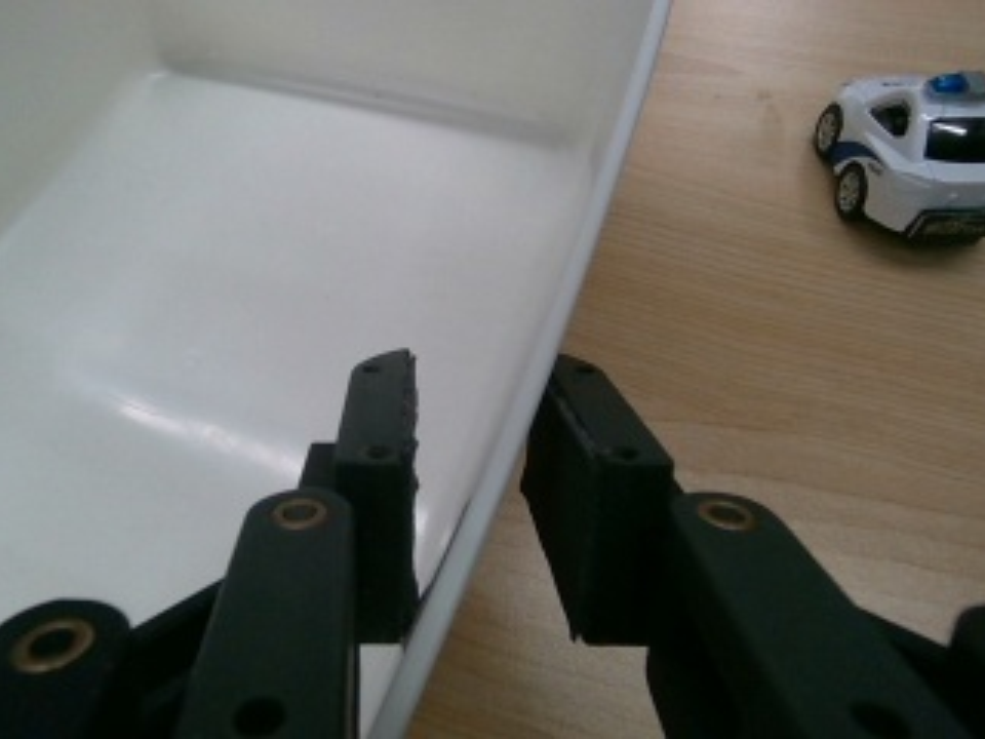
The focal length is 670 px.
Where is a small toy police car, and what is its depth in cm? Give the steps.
Pixel: (921, 140)
Edge pixels: (919, 78), (930, 237)
Apparent size = sqrt((930 - 919)^2 + (237 - 78)^2) = 159 px
Actual size ≈ 4.4 cm
Distance = focal length * actual size / apparent size = 670 * 4.4 / 159 = 18.5 cm
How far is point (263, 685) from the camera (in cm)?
5.0
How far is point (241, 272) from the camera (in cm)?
21.6
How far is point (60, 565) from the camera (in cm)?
17.0
